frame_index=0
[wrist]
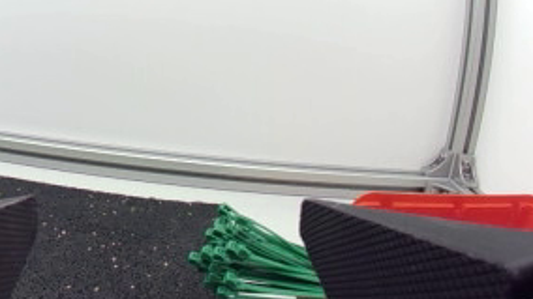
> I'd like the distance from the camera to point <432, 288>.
6.0 centimetres.
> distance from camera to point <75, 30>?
57.1 centimetres.
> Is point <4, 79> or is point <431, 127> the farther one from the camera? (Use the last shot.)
Point <431, 127>.
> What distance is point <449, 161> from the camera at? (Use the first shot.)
64.6 centimetres.
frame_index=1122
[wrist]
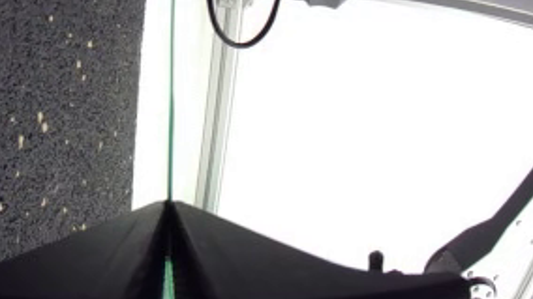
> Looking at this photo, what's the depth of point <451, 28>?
67.8 centimetres.
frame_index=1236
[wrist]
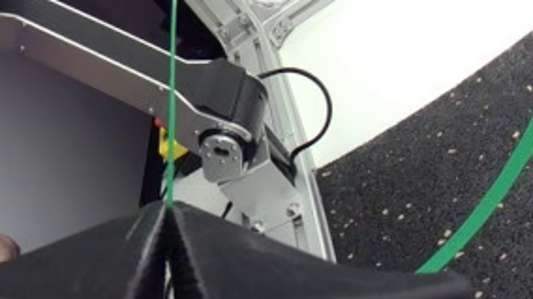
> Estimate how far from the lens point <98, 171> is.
172.3 centimetres.
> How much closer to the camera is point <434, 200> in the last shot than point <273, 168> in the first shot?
27.5 centimetres.
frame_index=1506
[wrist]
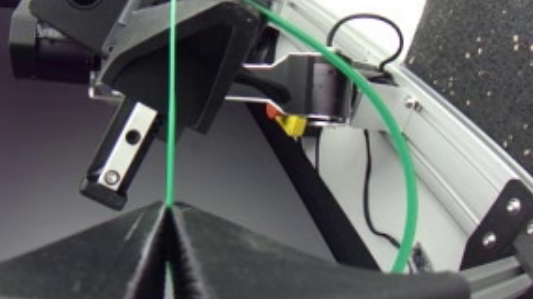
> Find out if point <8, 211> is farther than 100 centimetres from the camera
Yep.
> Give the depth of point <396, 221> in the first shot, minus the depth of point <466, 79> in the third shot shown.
-32.9 centimetres.
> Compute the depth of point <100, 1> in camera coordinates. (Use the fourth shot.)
18.0 centimetres.
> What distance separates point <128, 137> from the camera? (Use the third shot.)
200.6 centimetres.
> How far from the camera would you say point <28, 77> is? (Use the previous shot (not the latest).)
156.7 centimetres.
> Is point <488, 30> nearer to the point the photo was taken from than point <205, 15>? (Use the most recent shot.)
Nope.
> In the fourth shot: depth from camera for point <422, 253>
45.7 centimetres.
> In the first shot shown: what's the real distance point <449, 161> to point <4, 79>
72.5 centimetres.
